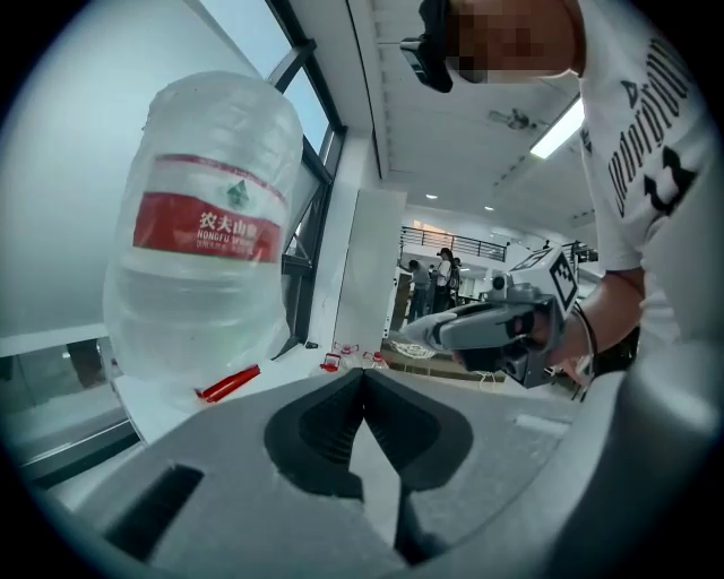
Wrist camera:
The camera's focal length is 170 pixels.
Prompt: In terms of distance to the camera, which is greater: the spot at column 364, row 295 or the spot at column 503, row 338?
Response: The more distant is the spot at column 364, row 295.

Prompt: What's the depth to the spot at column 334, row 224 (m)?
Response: The spot at column 334, row 224 sits about 1.45m away.

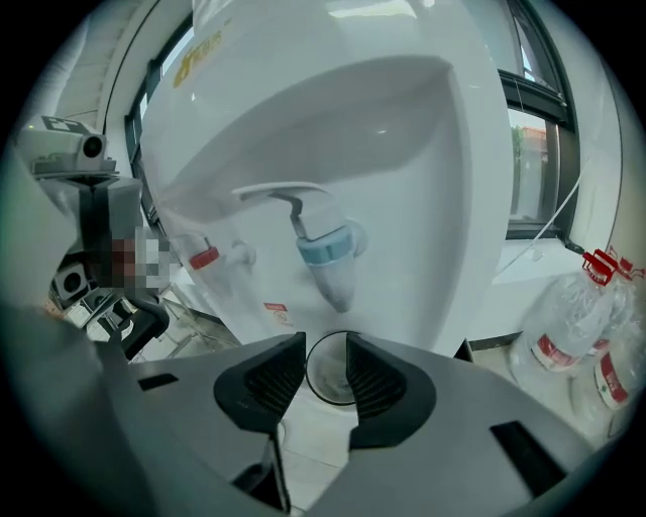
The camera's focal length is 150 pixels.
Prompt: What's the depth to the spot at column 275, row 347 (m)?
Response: The spot at column 275, row 347 sits about 0.08m away.

